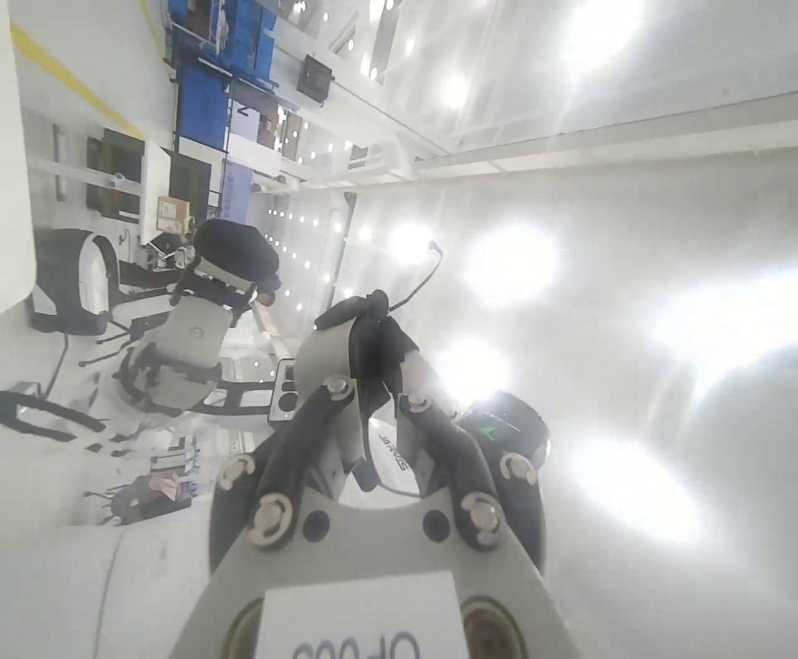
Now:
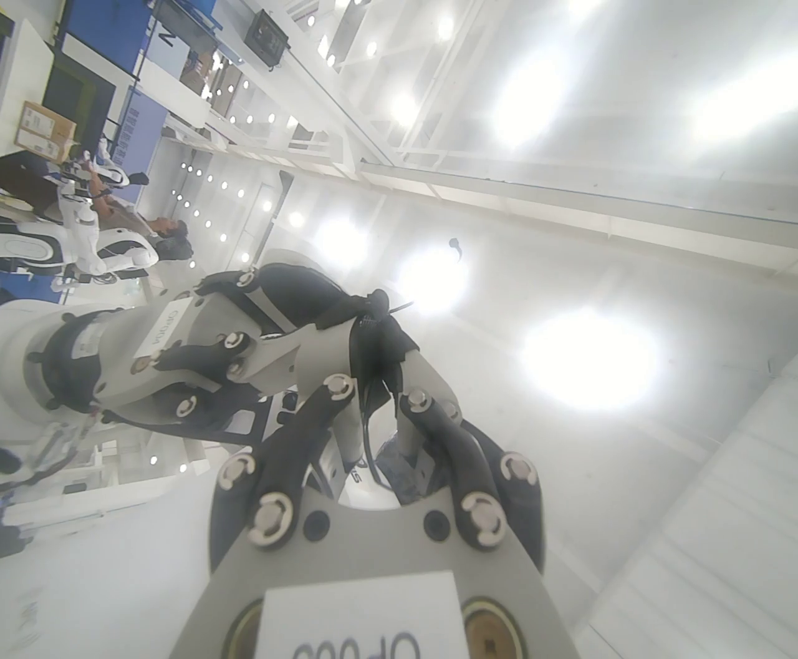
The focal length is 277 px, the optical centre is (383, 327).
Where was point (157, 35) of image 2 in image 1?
[236, 111]
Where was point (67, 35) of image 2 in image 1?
[180, 137]
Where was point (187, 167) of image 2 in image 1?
[272, 212]
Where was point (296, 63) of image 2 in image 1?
[342, 90]
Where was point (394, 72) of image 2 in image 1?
[435, 59]
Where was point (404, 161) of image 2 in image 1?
[460, 146]
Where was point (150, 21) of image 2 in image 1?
[229, 102]
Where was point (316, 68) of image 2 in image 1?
[360, 87]
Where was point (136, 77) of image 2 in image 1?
[226, 151]
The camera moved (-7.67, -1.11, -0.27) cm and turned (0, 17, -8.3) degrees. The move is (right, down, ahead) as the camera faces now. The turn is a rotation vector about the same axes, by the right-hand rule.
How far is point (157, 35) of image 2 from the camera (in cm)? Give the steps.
Match in image 1: (236, 111)
Lens distortion: small
With the camera's turn undone = (236, 111) rotated by (0, -17, 8.3) degrees = (152, 33)
Parallax in x = 152 − 157 = -5 px, too small to triangulate
Depth by eye ≈ 457.3 cm
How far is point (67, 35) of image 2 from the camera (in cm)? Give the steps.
Match in image 1: (180, 137)
Lens distortion: small
With the camera's turn undone = (180, 137) rotated by (0, -17, 8.3) degrees = (59, 33)
Parallax in x = 59 − 67 = -8 px, too small to triangulate
Depth by eye ≈ 353.1 cm
